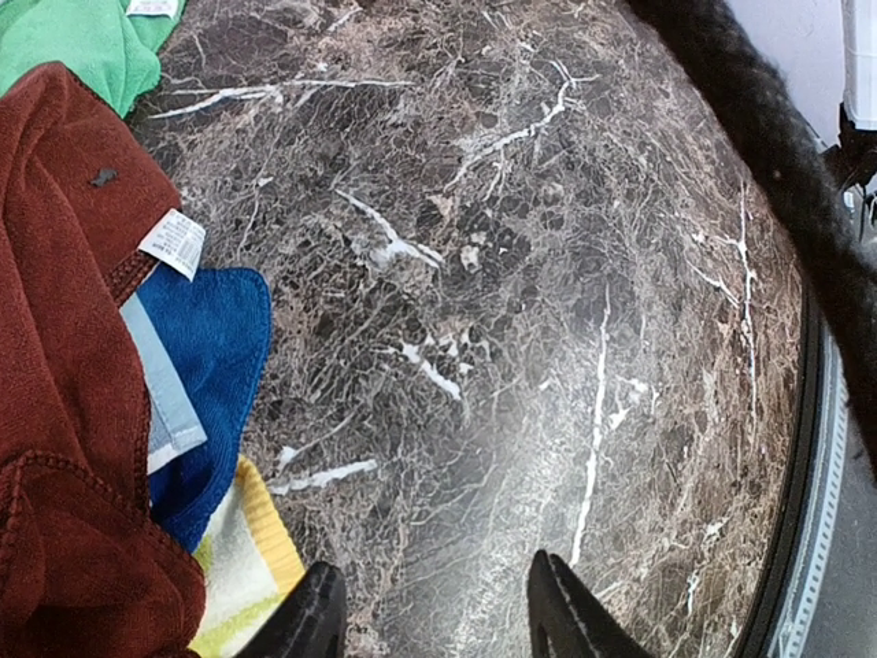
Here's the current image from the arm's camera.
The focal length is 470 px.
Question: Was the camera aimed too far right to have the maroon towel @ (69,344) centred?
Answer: yes

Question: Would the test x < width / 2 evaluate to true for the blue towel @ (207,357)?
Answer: yes

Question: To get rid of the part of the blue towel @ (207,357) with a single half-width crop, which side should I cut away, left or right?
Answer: left

